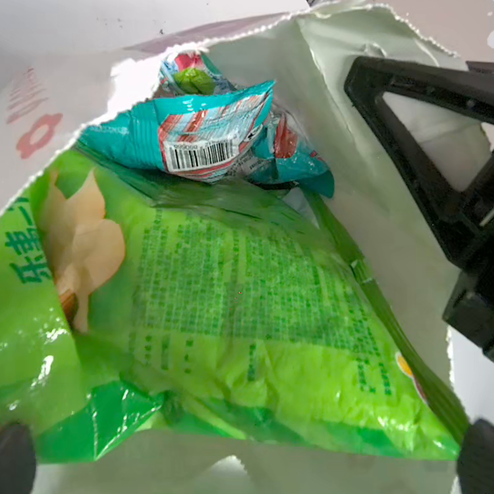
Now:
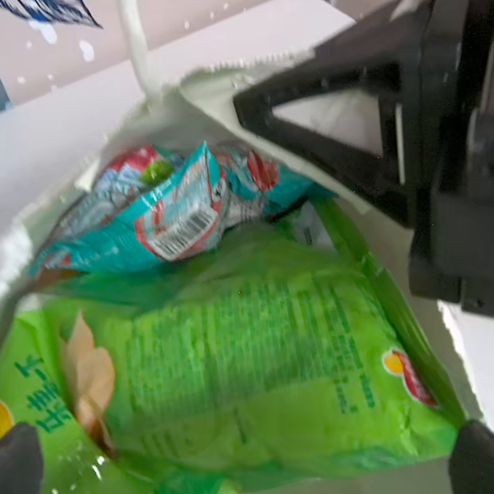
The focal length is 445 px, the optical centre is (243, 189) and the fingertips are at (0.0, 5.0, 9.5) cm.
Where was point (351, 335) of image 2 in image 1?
[368, 324]
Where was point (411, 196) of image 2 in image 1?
[479, 239]
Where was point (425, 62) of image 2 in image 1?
out of view
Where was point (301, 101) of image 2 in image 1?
[421, 102]
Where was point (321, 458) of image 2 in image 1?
[318, 423]
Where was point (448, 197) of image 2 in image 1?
out of view
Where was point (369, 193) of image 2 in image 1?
[436, 214]
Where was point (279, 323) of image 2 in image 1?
[306, 283]
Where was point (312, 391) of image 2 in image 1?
[335, 359]
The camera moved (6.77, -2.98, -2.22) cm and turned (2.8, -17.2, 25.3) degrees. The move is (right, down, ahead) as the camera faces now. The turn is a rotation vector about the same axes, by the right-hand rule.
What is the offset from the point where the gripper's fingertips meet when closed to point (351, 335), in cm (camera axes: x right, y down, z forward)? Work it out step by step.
In image 1: (368, 324)
Lens distortion: small
Without the rotation = (368, 324) rotated by (-2.8, 17.2, -25.3) degrees = (593, 261)
Parallax in x = 593 − 351 = 242 px
Pixels from centre = 593 − 243 = 350 px
Depth = (focal length × move right − pixels from centre × move ahead) / parallax = (445 × 6.77 − 350 × (-2.22)) / 242 = (3012.65 − (-777)) / 242 = 3789.65 / 242 = 15.7 cm
Right of the camera ≈ 3.8 cm
Down from the camera ≈ 4.8 cm
Offset = (right, down, depth) − fingertips = (3.8, 4.8, 15.7) − (0.0, 5.0, 9.5) = (3.8, -0.2, 6.2) cm
Between the fingers? no
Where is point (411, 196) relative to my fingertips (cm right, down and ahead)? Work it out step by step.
In image 1: (479, 239)
Lens distortion: small
Without the rotation = (479, 239) rotated by (-2.8, 17.2, -25.3) degrees = (690, 109)
Parallax in x = 690 − 411 = 279 px
Pixels from centre = 690 − 243 = 447 px
Depth = (focal length × move right − pixels from centre × move ahead) / parallax = (445 × 6.77 − 447 × (-2.22)) / 279 = (3012.65 − (-992.34)) / 279 = 4004.99 / 279 = 14.4 cm
Right of the camera = (x − centre x) × depth / focal length = (411 − 243) × 14.4 / 445 = 5.4 cm
Down from the camera = (y − centre y) × depth / focal length = (196 − 189) × 14.4 / 445 = 0.2 cm
Offset = (right, down, depth) − fingertips = (5.4, 0.2, 14.4) − (0.0, 5.0, 9.5) = (5.4, -4.8, 4.9) cm
Between the fingers? no
